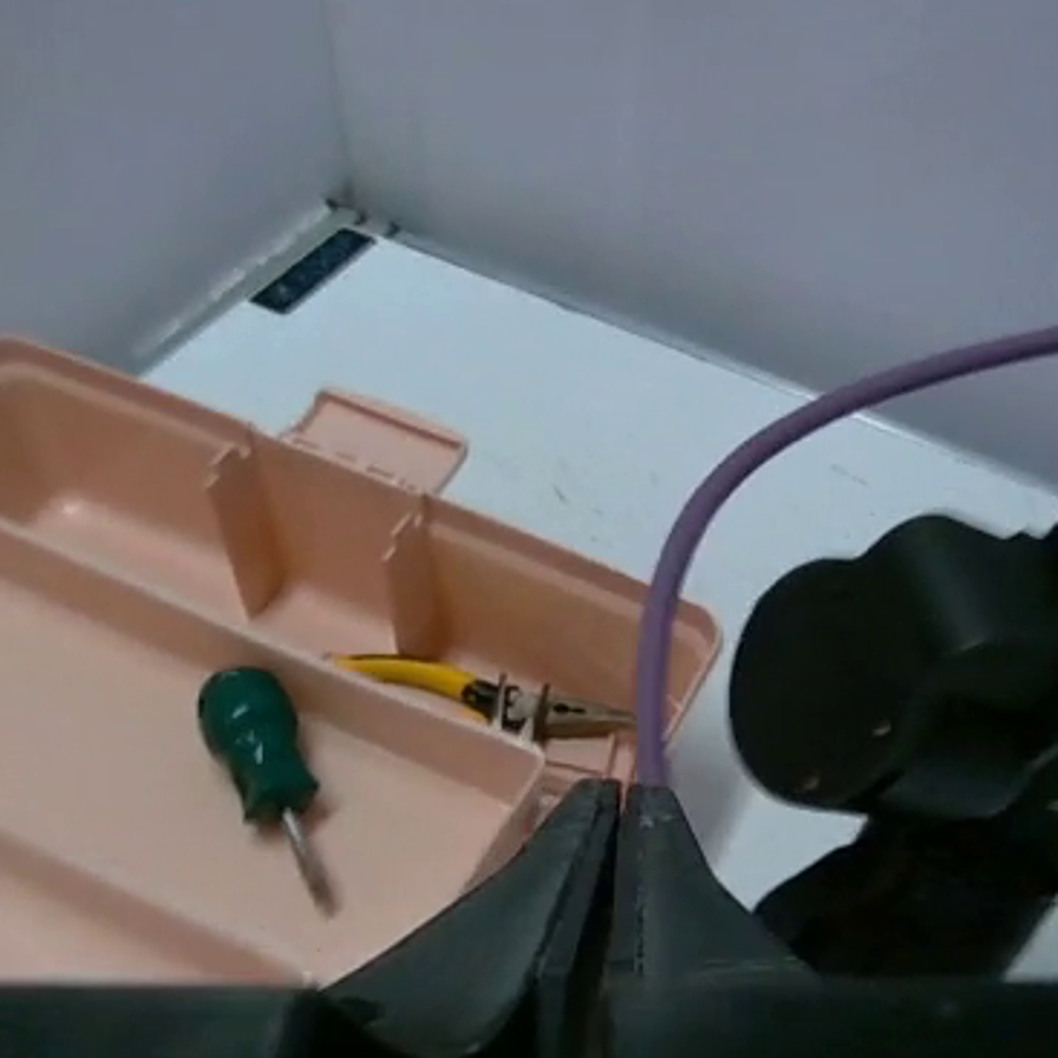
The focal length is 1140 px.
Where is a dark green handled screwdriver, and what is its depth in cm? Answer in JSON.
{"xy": [258, 742], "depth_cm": 39.0}
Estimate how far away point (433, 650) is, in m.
0.602
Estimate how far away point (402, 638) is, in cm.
57.3
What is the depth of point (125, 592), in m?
0.430
